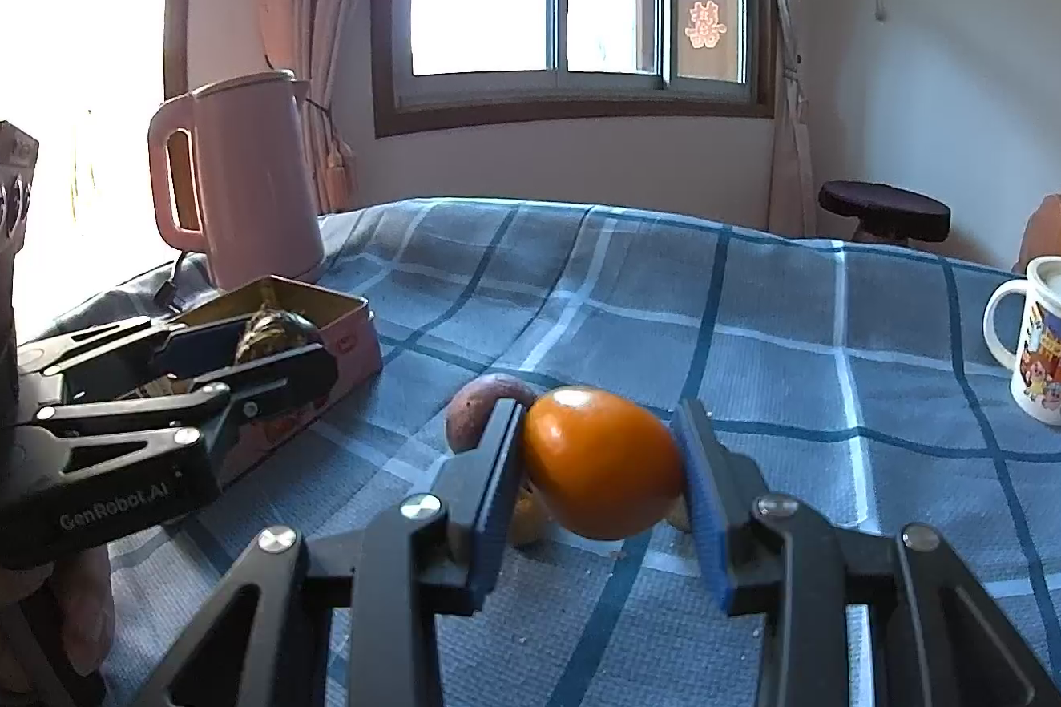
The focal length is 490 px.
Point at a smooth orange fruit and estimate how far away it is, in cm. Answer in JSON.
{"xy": [603, 462], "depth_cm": 9.6}
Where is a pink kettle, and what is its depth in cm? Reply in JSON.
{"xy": [256, 205], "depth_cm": 39.7}
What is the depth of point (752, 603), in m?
0.064
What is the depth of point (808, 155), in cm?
230.0
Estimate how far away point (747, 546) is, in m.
0.071
